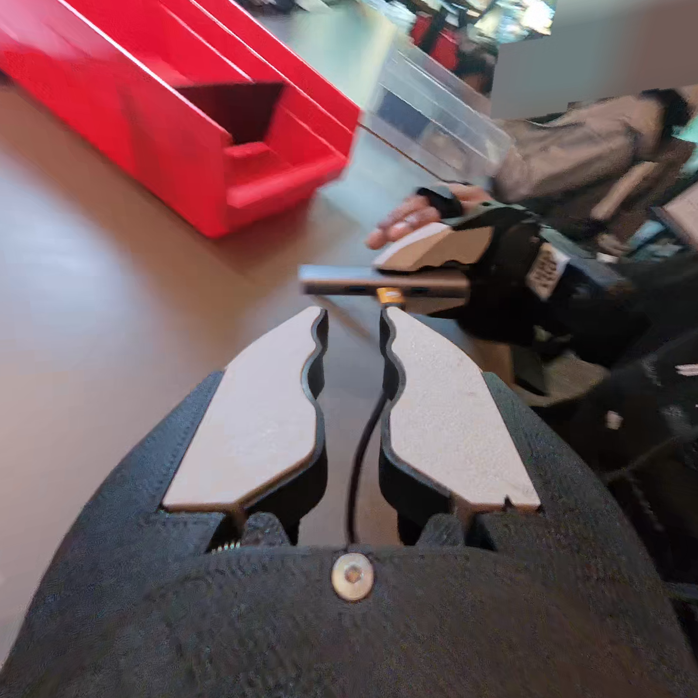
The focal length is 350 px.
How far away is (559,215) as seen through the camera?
96.0 centimetres

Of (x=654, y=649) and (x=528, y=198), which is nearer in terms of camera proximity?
(x=654, y=649)

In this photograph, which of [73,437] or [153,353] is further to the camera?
[153,353]

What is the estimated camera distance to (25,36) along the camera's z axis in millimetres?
261

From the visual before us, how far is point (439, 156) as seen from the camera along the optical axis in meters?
0.711

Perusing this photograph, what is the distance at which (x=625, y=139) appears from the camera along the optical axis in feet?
2.666

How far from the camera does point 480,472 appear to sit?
6.9cm

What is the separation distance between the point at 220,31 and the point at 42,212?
11.56 inches

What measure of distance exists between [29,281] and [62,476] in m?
0.129

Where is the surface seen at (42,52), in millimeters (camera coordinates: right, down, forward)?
(-231, -224, 262)

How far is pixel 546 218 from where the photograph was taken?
98.6 cm

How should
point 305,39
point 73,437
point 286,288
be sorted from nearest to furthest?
point 73,437, point 286,288, point 305,39

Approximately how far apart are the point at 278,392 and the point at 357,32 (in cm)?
130.3

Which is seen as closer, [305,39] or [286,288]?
[286,288]

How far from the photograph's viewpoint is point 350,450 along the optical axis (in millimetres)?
267

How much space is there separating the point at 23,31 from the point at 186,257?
0.197 meters

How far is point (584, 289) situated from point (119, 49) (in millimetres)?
349

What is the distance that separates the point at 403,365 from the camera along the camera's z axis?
0.097 metres

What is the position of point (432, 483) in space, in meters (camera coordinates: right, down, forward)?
(0.016, 0.025, 0.067)

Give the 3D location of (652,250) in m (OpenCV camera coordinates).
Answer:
(0.662, -0.214, 0.745)

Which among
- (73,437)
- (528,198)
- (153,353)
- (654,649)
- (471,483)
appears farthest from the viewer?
(528,198)

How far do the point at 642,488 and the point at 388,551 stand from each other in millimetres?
335

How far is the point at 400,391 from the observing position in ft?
0.288
